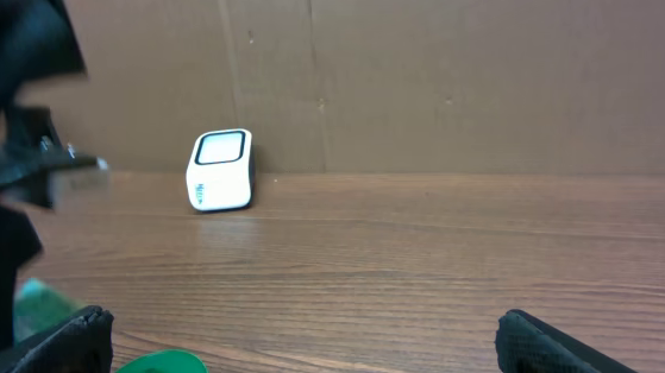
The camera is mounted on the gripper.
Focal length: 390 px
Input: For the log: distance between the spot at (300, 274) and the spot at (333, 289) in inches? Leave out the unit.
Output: 1.7
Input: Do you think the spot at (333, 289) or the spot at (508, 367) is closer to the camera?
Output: spot at (508, 367)
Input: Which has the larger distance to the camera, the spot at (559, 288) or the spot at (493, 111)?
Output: spot at (493, 111)
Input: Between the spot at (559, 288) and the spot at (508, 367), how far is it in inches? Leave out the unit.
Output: 12.8
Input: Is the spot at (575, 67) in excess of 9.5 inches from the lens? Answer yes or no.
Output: yes
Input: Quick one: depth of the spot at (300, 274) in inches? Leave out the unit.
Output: 16.1
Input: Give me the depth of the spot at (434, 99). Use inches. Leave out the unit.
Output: 22.4
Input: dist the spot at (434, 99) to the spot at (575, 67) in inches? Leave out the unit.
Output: 7.0
